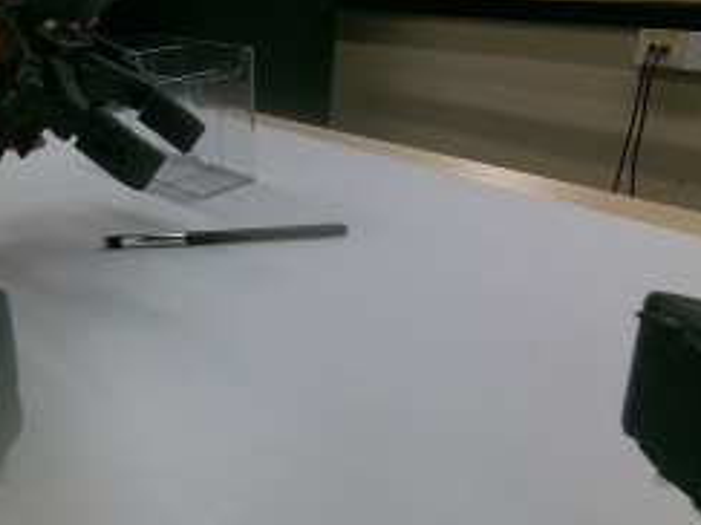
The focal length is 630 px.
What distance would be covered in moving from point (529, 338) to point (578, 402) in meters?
0.046

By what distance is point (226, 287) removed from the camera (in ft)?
1.106

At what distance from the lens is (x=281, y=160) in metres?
0.531

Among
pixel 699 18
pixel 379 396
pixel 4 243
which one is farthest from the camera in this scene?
pixel 699 18

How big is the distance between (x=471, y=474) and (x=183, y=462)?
0.335 feet

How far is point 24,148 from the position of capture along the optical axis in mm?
352

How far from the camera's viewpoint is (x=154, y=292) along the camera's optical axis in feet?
1.075

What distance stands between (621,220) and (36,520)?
0.384 metres

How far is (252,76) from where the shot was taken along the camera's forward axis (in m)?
0.448

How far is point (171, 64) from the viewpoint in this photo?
472 mm

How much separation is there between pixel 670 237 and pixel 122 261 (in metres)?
0.333

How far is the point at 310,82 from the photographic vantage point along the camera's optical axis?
138.4 centimetres

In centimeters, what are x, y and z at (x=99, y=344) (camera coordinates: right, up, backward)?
(-11.9, -3.9, -28.4)

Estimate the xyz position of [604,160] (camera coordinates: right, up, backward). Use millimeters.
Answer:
(576, 236, -1542)

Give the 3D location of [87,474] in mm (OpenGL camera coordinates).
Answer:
(-94, -76, -212)

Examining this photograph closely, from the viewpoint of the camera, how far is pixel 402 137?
1.800 m

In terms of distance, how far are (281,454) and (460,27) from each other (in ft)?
5.161

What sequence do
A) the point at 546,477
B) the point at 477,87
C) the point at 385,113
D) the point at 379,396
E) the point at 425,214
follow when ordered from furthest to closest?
1. the point at 385,113
2. the point at 477,87
3. the point at 425,214
4. the point at 379,396
5. the point at 546,477

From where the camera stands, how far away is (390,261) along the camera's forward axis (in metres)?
0.372

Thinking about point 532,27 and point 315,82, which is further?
point 532,27

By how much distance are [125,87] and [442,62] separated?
56.03 inches

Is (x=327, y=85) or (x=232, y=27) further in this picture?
(x=327, y=85)

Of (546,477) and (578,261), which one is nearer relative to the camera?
(546,477)
